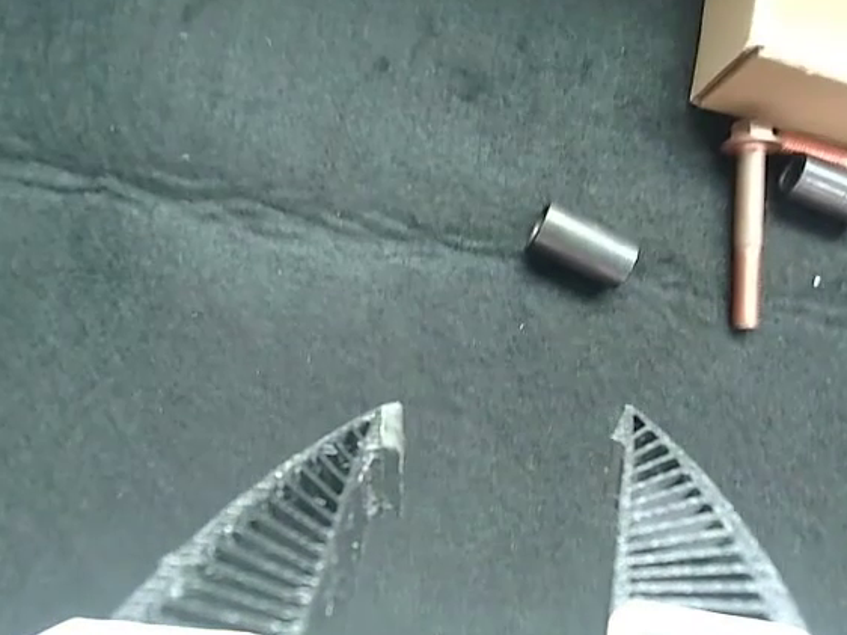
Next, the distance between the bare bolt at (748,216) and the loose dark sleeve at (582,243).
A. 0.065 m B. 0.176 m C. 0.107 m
A.
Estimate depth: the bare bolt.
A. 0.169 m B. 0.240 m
B.
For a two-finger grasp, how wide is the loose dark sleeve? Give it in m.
0.016 m.
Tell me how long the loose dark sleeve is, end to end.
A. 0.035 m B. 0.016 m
A.
